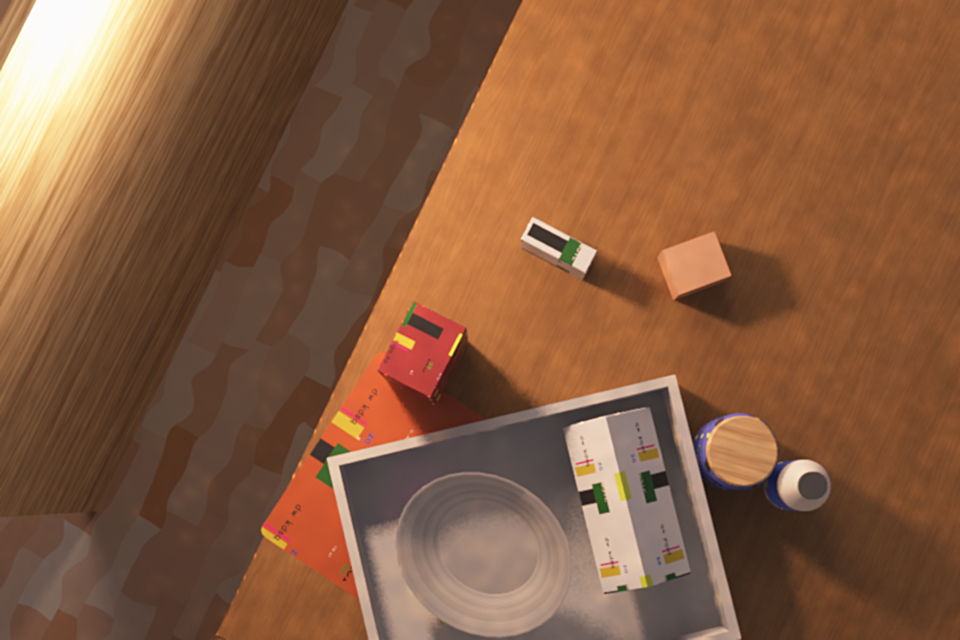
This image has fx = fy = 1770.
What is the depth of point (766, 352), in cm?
205.7
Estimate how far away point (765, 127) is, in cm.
208.2
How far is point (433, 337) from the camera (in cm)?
188.8
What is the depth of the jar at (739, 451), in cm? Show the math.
Physical span ≈ 8.9 cm
Opposite edges: (697, 462), (776, 442)
Span in the image = √((776 − 697)² + (462 − 442)²) = 81 px
Distance from the camera = focal length × physical span / span in the image = 1770 × 8.9 / 81 = 194.5 cm
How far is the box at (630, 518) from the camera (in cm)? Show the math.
Physical span ≈ 19.1 cm
Opposite edges: (606, 416), (647, 586)
Span in the image = √((647 − 606)² + (586 − 416)²) = 175 px
Distance from the camera = focal length × physical span / span in the image = 1770 × 19.1 / 175 = 193.2 cm
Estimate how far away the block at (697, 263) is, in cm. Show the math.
Physical span ≈ 7.0 cm
Opposite edges: (664, 276), (722, 255)
Span in the image = √((722 − 664)² + (276 − 255)²) = 62 px
Distance from the camera = focal length × physical span / span in the image = 1770 × 7.0 / 62 = 199.8 cm
